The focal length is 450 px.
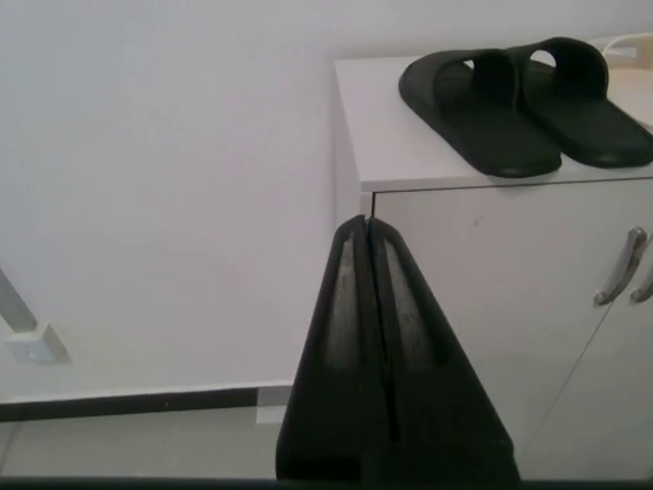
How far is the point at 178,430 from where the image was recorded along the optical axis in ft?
3.361

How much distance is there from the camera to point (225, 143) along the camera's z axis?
0.650m

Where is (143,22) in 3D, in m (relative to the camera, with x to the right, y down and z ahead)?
(-0.227, -0.276, 0.547)

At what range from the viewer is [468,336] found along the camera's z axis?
1.565ft

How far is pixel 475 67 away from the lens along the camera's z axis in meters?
0.438

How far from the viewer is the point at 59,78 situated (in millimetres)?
577

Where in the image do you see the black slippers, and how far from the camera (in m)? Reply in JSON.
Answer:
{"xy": [523, 102], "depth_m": 0.416}

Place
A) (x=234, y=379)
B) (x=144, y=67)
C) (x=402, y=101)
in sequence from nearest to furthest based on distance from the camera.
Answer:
(x=402, y=101)
(x=144, y=67)
(x=234, y=379)

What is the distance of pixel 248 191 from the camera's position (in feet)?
2.300

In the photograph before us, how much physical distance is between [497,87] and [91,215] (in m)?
0.621

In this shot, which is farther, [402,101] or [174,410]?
[174,410]

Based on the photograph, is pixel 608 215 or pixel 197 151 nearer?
pixel 608 215

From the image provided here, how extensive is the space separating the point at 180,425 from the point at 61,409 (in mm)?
276

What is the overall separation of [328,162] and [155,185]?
0.269 metres

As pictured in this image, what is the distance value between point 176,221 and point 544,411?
63.0 cm

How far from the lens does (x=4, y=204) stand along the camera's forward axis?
0.683m

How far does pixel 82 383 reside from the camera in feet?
3.214

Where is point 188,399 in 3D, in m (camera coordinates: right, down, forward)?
(-0.326, 0.362, 1.030)
